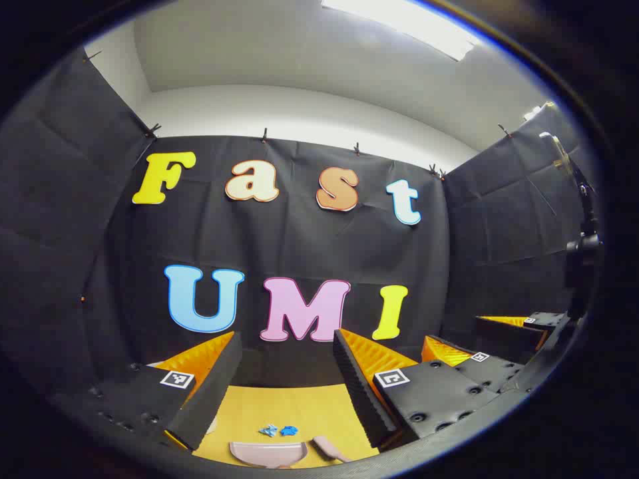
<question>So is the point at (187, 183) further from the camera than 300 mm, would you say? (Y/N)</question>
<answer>Y</answer>
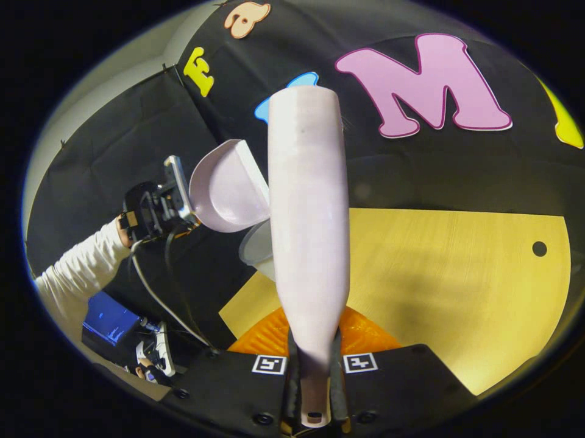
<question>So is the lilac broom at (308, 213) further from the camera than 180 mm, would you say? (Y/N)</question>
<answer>N</answer>
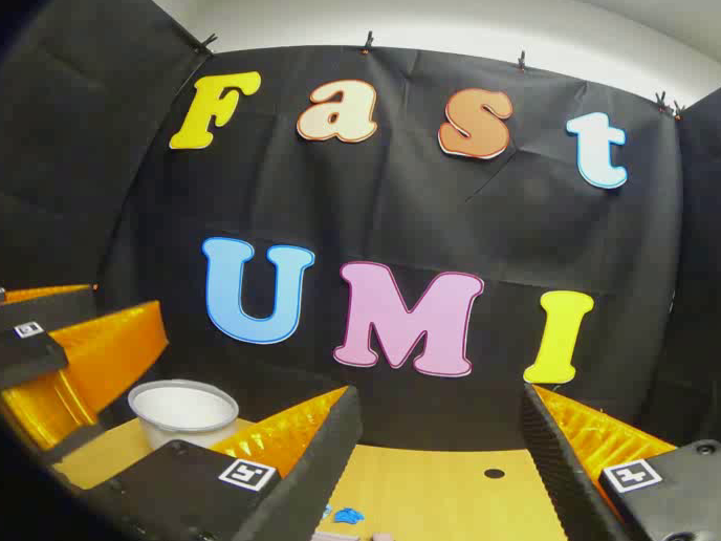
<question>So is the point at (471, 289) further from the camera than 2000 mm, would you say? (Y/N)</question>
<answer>N</answer>
